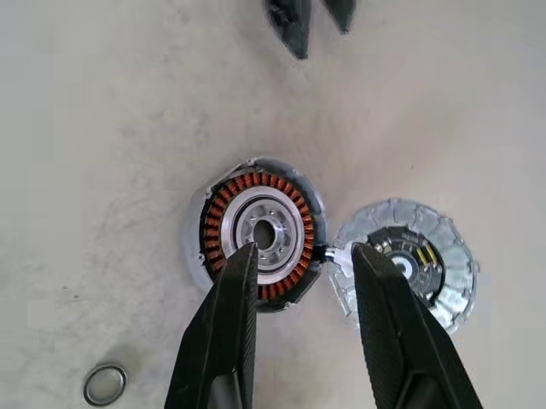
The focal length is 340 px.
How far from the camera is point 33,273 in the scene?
0.428ft

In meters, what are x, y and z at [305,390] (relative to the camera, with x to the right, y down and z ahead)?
(0.019, 0.094, 0.167)

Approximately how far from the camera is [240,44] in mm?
197

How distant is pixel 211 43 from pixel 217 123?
4.7 cm

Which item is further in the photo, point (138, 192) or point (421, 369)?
point (138, 192)

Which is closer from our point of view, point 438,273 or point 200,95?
point 438,273

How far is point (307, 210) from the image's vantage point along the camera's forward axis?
0.17 meters

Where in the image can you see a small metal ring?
(105, 383)

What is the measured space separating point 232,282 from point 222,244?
7.3 centimetres

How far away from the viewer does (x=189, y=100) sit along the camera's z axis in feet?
0.58

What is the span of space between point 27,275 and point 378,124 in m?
0.22

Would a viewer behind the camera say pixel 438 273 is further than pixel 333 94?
No

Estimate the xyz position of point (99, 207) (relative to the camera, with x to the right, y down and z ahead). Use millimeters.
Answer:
(-74, 2, 146)

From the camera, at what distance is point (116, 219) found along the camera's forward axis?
0.15 meters

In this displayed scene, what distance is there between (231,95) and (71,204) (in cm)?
10.0

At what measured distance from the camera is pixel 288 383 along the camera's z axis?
0.16 m

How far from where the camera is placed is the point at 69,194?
14.2 centimetres

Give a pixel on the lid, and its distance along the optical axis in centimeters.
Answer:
(409, 265), 13.4 centimeters

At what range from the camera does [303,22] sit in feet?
0.60

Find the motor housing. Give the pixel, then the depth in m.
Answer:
(255, 233), 0.155 m
